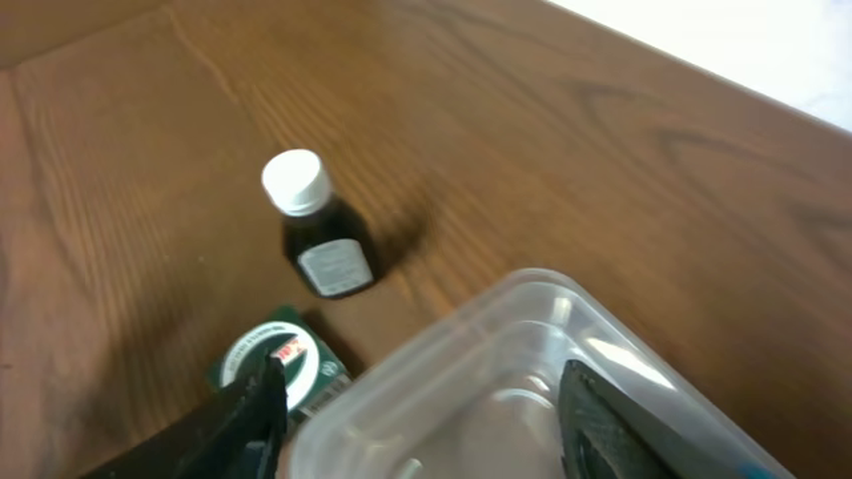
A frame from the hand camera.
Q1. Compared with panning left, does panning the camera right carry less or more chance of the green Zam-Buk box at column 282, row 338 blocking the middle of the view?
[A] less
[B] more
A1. A

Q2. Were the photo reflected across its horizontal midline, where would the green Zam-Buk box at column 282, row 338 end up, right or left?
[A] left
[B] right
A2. A

